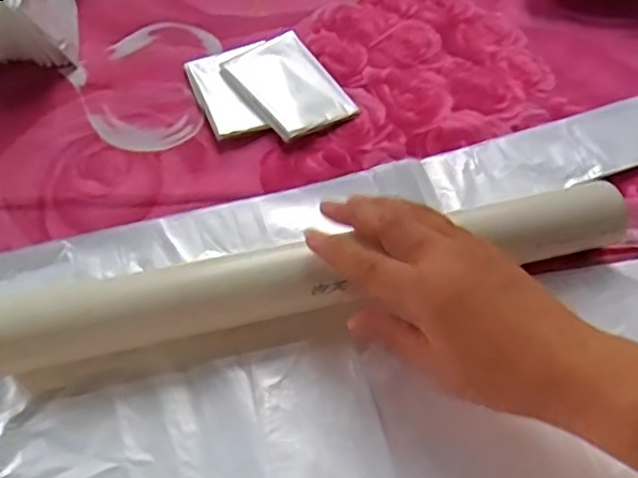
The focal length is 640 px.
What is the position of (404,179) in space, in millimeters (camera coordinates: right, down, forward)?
(54, -37, 403)

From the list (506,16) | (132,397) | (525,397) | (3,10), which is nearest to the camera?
(525,397)

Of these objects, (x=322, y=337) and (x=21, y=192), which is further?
(x=21, y=192)

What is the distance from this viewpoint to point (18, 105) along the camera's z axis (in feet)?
1.426

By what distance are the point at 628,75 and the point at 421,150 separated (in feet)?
0.598

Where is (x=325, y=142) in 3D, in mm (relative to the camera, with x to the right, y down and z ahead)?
(4, -66, 433)

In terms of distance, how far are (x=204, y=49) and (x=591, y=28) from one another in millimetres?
303

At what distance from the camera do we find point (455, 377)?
0.294 meters

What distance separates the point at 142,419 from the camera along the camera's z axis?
0.321 metres

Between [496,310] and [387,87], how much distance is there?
231 millimetres

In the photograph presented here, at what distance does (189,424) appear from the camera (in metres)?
0.321

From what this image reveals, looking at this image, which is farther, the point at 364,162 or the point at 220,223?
the point at 364,162

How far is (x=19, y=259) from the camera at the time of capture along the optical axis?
363mm

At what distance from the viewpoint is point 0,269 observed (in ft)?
1.174

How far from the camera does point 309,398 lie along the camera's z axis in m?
0.333

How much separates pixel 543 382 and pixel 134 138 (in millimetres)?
297

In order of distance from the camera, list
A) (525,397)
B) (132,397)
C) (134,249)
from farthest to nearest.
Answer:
(134,249)
(132,397)
(525,397)

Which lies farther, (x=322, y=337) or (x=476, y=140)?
(x=476, y=140)

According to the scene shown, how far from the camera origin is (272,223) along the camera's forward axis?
0.390 m

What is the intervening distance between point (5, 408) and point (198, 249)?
0.133m

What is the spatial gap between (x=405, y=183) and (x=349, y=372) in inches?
5.01

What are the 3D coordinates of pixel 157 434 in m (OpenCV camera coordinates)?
(-0.082, 0.099, 0.318)

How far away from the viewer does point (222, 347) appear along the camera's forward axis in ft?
1.126
